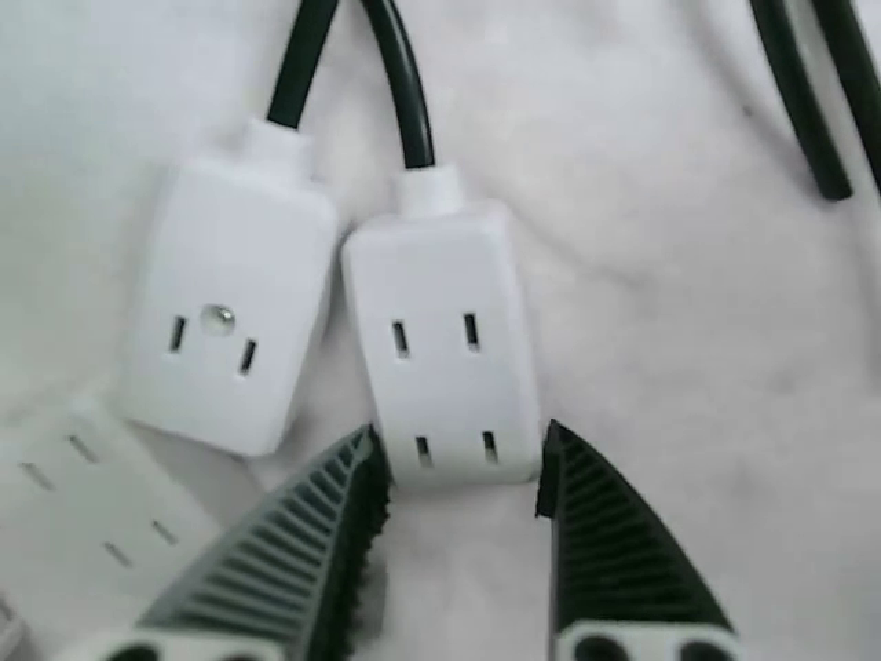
[INFO] the slotted white block at (81, 510) z distance from camera: 12.2 cm
[INFO] the white outlet socket at (441, 346) width estimate: 2.9 cm
[INFO] the white outlet socket at (441, 346) ↔ the black lead at (398, 98) distance: 4.1 cm
[INFO] the white outlet socket at (441, 346) measured length: 5.8 cm
[INFO] camera depth of the black lead at (398, 98): 9.9 cm
